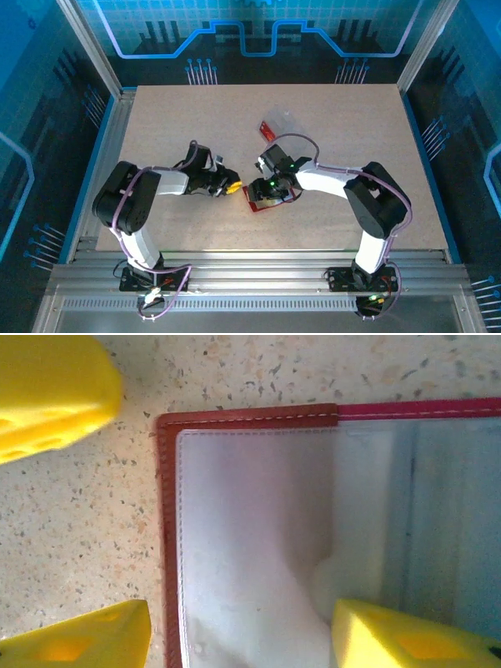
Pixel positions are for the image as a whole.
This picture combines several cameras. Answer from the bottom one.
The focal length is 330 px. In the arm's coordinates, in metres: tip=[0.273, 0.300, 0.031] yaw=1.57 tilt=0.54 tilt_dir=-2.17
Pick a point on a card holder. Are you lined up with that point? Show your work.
Card holder: at (251, 540)
Spot straight below the gripper: (263, 590)
Offset right in the image ≈ -0.004 m
Offset up in the image ≈ 0.016 m
Image right, in the arm's axes = (cos(yaw), sin(yaw)) = (cos(1.57), sin(1.57)) = (0.001, 1.000)
Image up, in the arm's axes = (-sin(yaw), cos(yaw)) = (-1.000, 0.001)
Move = offset right × image right + offset up × image up = -0.004 × (0.001, 1.000) + 0.016 × (-1.000, 0.001) = (-0.016, -0.004) m
Target = tip + move = (0.273, 0.300) + (-0.016, -0.004) = (0.257, 0.296) m
Distance to move = √((-0.016)² + (-0.004)²) = 0.016 m
Lined up (within 0.02 m)? 0.016 < 0.02, so yes
